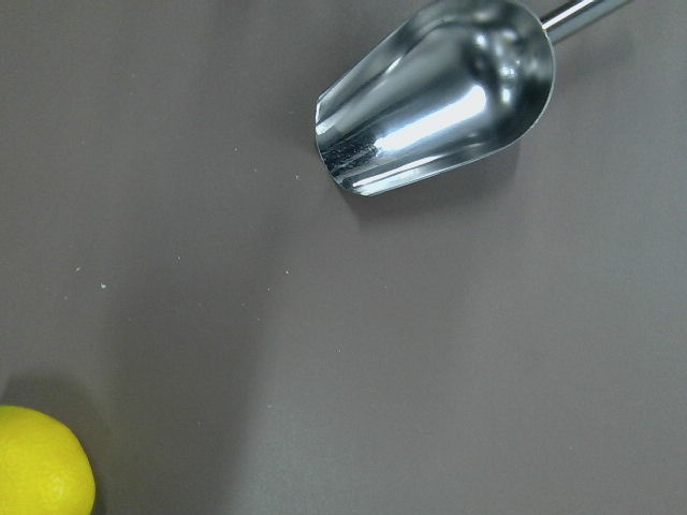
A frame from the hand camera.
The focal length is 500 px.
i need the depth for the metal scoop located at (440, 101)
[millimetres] 308 mm
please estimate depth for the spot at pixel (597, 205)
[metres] 0.329 m
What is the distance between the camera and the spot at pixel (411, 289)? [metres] 0.325 m
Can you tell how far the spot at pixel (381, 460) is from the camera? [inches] 12.7 in
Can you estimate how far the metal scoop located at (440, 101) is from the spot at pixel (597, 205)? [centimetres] 12.7 cm
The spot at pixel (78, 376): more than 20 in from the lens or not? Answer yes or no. no
